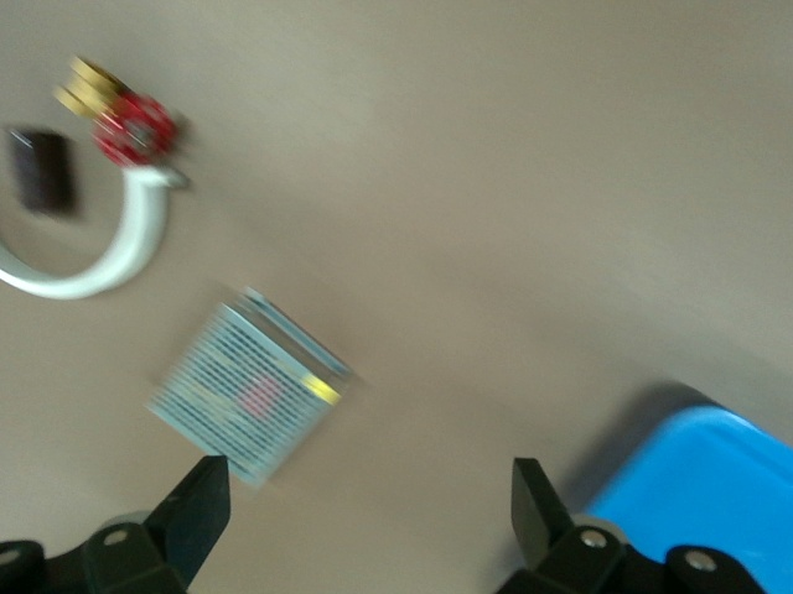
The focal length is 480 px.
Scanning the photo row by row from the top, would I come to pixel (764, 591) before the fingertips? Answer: No.
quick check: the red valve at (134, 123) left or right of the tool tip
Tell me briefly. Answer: Should be left.
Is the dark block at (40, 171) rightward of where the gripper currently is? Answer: No.
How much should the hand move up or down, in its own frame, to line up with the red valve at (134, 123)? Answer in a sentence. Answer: You'd move 168 mm up.
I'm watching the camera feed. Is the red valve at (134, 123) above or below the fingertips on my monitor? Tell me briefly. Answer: In the image, the red valve at (134, 123) is above the fingertips.
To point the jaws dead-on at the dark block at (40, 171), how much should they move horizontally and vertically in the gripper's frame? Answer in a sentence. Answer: You'd move 254 mm left and 141 mm up.
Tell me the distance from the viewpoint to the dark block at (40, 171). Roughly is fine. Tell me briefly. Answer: Approximately 348 mm.
